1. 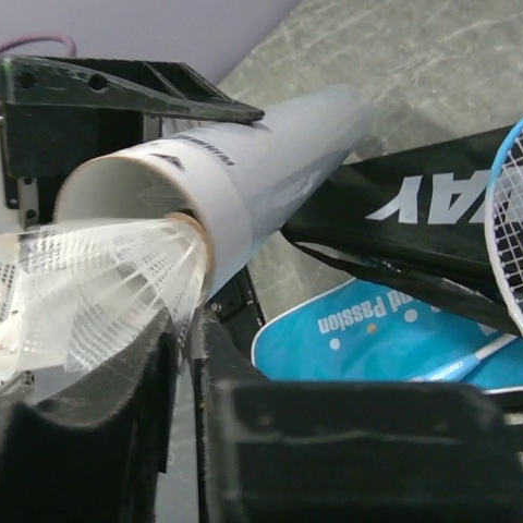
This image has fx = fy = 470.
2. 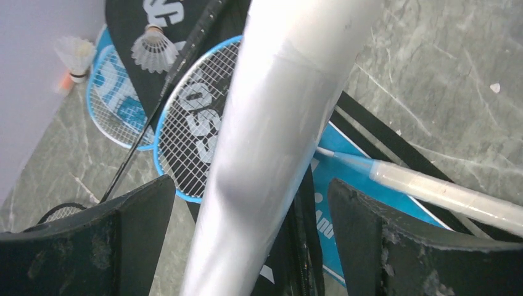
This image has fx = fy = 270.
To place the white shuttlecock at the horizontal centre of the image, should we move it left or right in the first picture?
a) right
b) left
a)

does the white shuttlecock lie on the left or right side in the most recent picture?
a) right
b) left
b)

